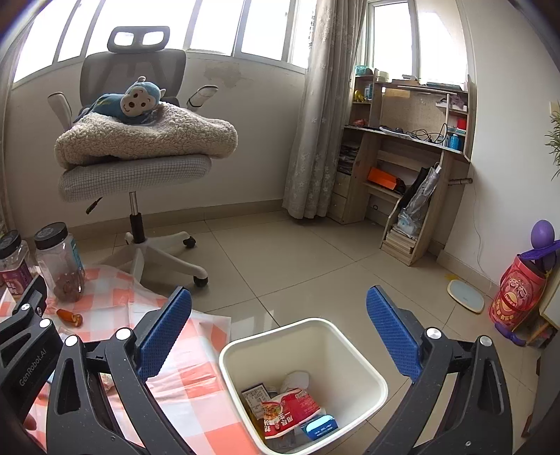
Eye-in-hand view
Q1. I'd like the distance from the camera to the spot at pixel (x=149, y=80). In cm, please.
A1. 66.9

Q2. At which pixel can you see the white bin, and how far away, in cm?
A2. (x=353, y=353), 32.3 centimeters

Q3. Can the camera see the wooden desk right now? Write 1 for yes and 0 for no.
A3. 1

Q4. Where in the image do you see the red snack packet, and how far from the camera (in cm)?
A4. (x=288, y=412), 33.0 centimeters

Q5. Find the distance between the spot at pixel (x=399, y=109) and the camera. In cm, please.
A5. 131.2

